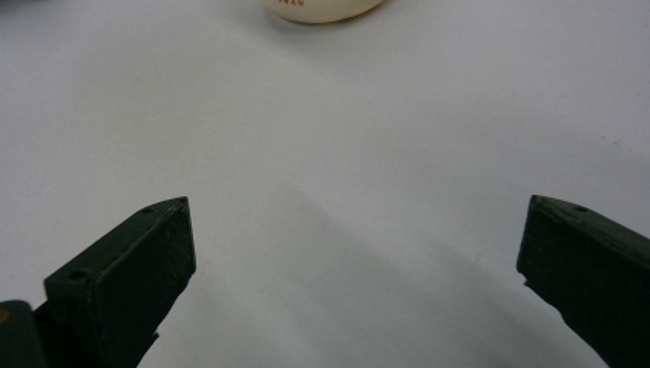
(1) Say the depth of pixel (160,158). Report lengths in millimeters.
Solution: 175 millimeters
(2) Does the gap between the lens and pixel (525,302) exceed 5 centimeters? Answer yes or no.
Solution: yes
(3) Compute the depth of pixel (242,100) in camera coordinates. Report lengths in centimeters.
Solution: 18.9 centimeters
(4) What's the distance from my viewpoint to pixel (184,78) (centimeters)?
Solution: 20.8 centimeters
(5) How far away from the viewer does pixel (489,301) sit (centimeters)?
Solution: 11.5 centimeters
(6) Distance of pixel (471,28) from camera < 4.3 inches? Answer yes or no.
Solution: no
